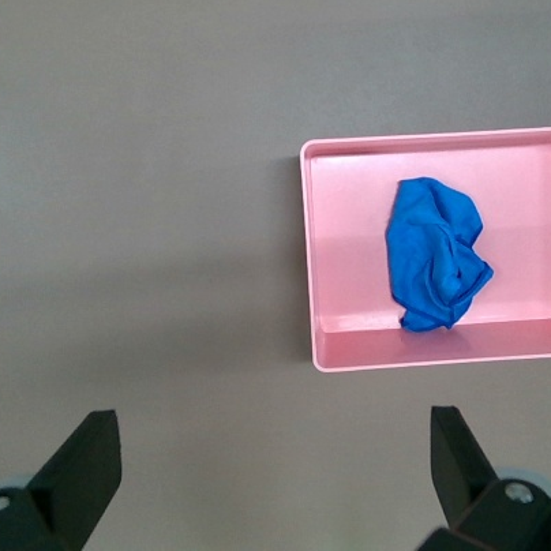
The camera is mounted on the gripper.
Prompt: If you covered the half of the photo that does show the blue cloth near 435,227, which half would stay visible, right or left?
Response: left

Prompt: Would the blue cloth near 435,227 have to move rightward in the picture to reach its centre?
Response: no

